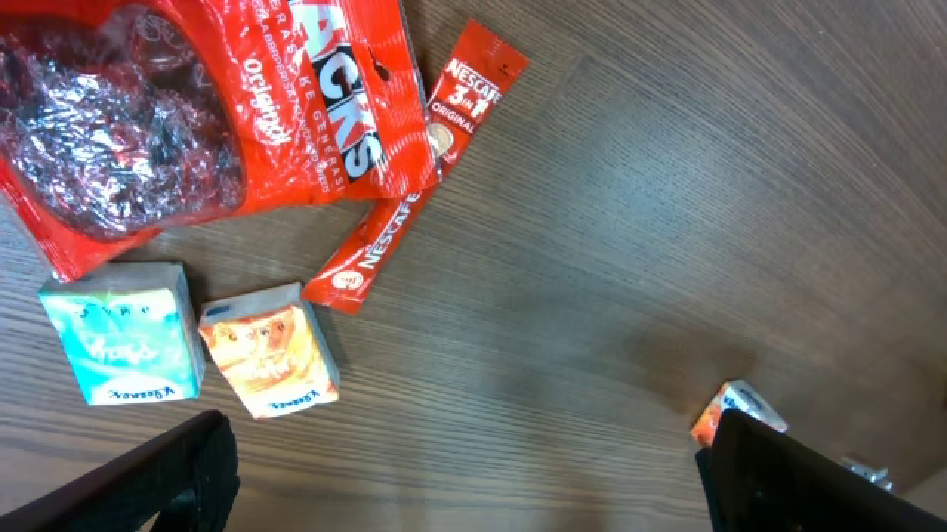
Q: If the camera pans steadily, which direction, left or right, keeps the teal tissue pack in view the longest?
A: left
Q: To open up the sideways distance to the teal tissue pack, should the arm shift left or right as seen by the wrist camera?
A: right
